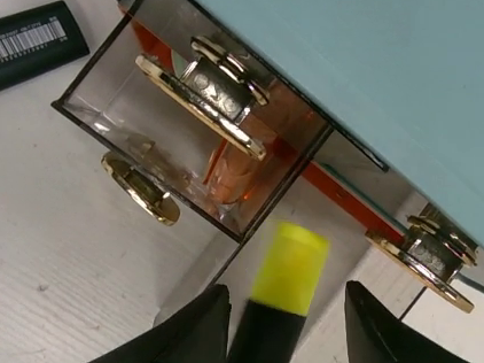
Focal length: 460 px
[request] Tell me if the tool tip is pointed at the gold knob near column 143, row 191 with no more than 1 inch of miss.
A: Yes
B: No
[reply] B: No
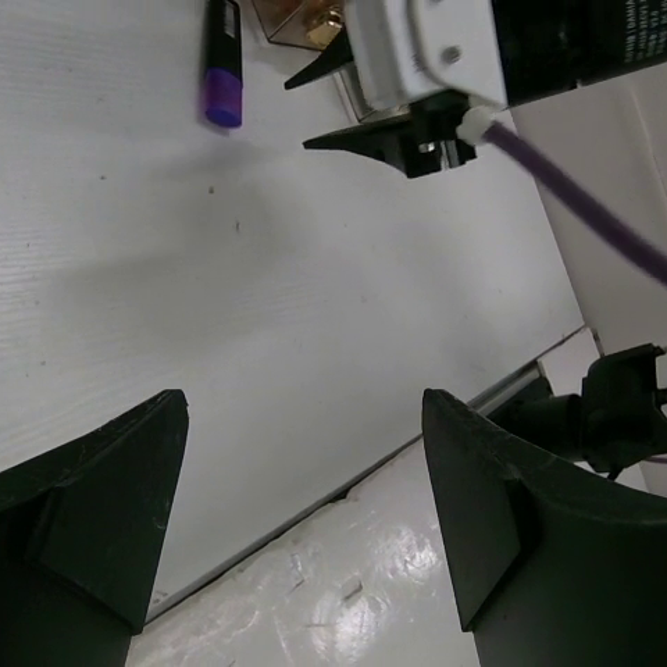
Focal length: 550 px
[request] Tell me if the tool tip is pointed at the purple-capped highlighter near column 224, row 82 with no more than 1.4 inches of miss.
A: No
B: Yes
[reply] A: No
